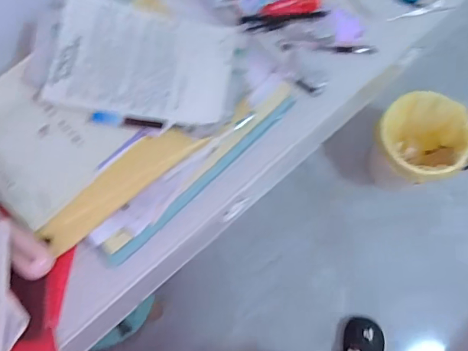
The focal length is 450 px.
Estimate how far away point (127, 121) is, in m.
0.613
